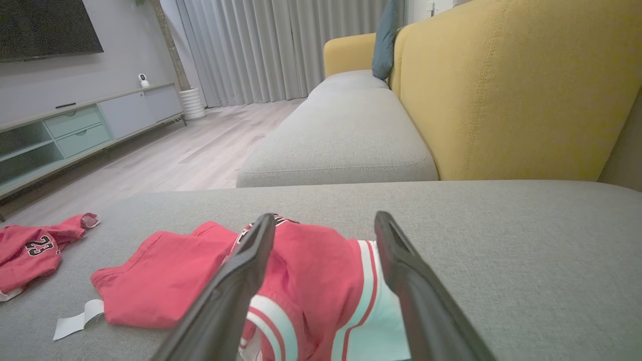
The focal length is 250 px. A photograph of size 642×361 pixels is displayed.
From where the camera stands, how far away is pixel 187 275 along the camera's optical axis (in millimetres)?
273

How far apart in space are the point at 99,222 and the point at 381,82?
68.85 inches

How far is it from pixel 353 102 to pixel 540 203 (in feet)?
3.122

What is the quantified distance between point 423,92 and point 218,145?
70.61 inches

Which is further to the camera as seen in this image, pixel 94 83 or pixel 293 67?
pixel 293 67

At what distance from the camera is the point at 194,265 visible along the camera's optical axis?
0.296m

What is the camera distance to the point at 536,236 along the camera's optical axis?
11.48 inches

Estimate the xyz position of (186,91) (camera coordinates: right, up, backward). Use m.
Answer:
(-1.726, 1.400, -3.119)

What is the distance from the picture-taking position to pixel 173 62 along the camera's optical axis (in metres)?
3.049

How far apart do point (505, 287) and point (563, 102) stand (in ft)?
1.358

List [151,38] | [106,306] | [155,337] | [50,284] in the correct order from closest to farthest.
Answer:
[155,337] < [106,306] < [50,284] < [151,38]

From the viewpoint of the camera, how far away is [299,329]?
0.552 feet

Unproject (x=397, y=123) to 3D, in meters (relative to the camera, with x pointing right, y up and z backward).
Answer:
(0.259, 0.263, -0.842)

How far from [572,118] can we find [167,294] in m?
0.701

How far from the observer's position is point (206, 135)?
2458 millimetres

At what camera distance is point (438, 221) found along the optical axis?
33.3 centimetres

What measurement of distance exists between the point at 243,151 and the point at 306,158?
4.508ft

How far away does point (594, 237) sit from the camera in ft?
0.920

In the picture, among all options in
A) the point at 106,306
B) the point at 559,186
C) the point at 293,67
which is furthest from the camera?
the point at 293,67

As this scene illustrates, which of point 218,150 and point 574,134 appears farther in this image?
point 218,150

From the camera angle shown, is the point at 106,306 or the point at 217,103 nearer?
the point at 106,306

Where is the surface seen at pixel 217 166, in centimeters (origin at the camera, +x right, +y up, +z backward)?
(-71.7, 23.6, -170.0)

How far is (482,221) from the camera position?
1.068ft
